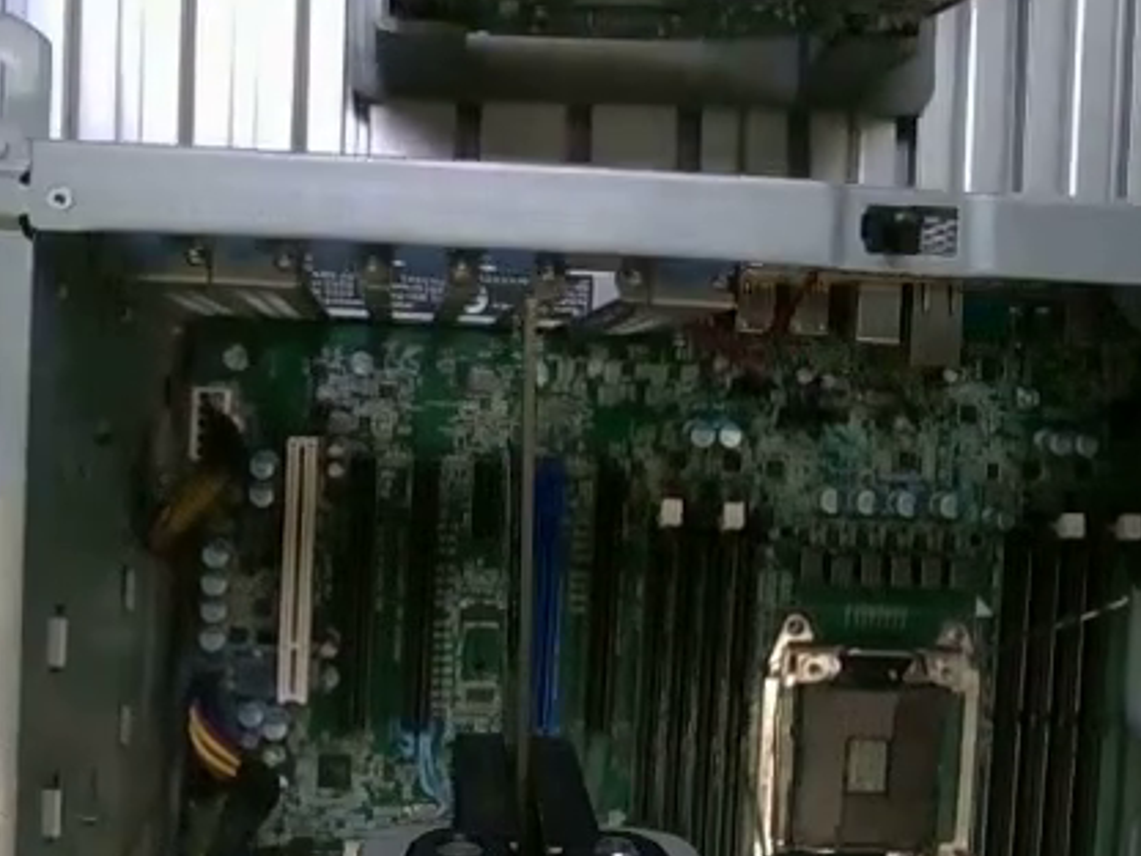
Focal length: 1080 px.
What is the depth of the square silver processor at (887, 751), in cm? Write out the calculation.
Real size ≈ 7.9 cm
Edge pixels: (754, 744), (976, 757)
Size in pixels = sqrt((976 - 754)^2 + (757 - 744)^2) = 222 px
Depth = focal length * real size / size in pixels = 1080 * 7.9 / 222 = 38.4 cm
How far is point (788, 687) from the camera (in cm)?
36.8
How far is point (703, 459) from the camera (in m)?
0.367
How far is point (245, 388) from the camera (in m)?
0.360
